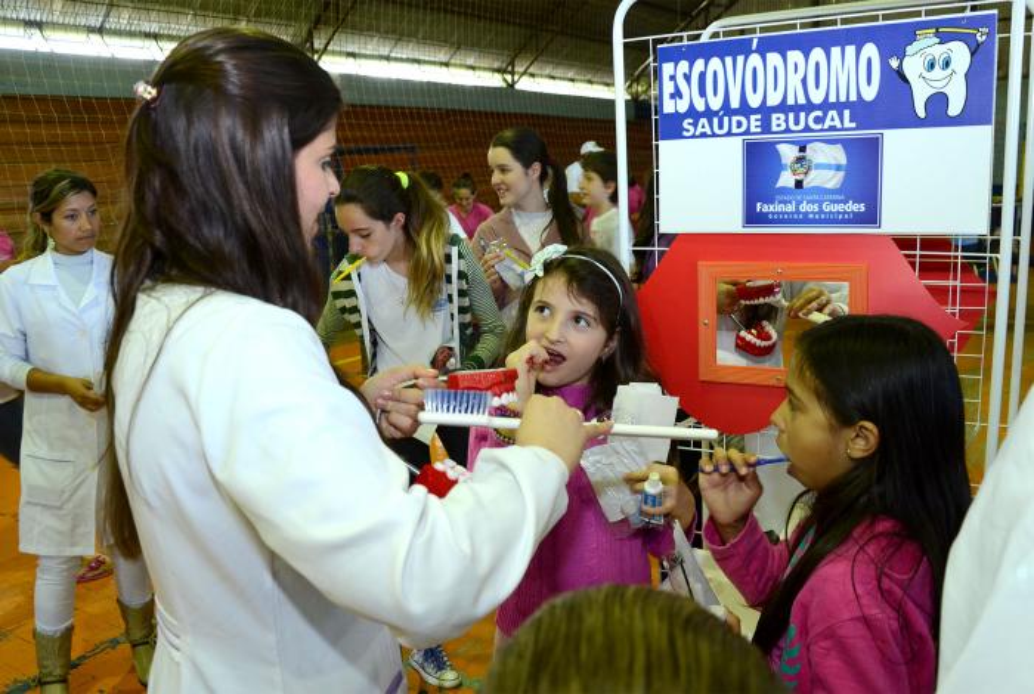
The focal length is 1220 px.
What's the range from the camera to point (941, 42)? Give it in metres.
1.934 metres

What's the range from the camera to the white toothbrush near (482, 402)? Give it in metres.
1.723 metres

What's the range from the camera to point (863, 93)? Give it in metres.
2.009 metres

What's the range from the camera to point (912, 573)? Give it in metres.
1.546 metres

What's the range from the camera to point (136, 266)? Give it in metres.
1.385 metres

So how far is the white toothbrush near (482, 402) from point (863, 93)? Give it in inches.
33.2 inches

